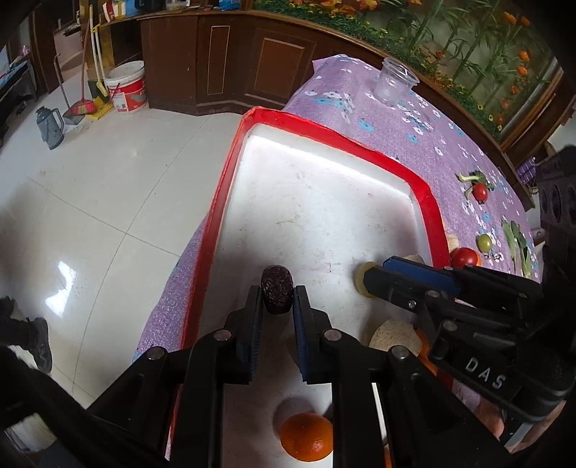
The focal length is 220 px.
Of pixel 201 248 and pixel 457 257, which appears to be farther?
pixel 457 257

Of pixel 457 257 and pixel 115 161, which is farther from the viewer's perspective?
pixel 115 161

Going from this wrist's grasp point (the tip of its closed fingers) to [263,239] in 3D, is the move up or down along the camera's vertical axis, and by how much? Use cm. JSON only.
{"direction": "up", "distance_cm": 3.3}

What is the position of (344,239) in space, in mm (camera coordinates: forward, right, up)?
(166, 52, -3)

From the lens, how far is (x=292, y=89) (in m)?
1.128

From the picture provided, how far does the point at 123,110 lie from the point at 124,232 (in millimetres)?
1042

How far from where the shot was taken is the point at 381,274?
0.120 m

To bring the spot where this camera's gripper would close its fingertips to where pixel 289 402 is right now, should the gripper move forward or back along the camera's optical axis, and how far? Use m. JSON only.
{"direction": "back", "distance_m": 0.021}

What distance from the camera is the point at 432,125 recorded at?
0.375 meters

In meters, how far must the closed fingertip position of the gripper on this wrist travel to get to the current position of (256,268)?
0.021

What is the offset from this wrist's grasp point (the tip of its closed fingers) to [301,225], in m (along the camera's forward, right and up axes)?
(0.029, 0.018, 0.043)

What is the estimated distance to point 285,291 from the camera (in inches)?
4.61

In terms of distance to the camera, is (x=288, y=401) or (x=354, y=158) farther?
(x=354, y=158)

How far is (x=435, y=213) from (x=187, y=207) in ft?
3.285

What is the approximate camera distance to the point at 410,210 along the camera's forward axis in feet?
0.690

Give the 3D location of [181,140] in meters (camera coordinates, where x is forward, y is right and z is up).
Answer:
(1.158, -0.569, 0.570)

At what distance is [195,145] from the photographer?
116.3cm

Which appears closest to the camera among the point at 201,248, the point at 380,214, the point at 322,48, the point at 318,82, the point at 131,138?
the point at 201,248

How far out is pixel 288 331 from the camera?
0.419ft

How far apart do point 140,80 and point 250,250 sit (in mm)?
1654

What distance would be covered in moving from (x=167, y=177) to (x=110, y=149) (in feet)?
1.765

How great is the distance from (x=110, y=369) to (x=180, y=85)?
1.566m

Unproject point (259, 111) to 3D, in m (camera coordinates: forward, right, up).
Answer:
(0.154, -0.014, 0.098)

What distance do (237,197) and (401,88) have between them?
0.384 metres

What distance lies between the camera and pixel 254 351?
0.078 metres

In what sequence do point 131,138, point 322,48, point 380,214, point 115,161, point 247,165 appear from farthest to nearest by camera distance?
point 131,138, point 115,161, point 322,48, point 380,214, point 247,165

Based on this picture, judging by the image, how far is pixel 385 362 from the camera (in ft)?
0.210
